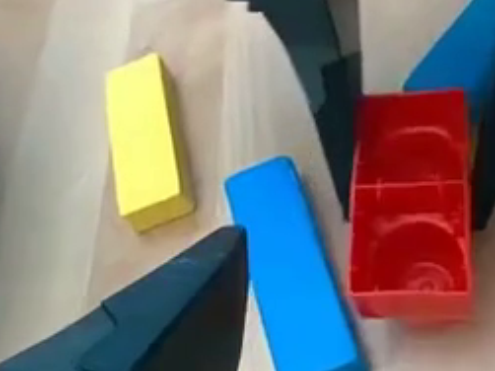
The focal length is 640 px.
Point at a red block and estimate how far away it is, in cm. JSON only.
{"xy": [411, 277], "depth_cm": 17.1}
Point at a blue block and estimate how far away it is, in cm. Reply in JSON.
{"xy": [314, 350], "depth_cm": 17.9}
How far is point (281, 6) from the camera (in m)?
0.164
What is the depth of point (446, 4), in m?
0.255
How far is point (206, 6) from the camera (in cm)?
29.0
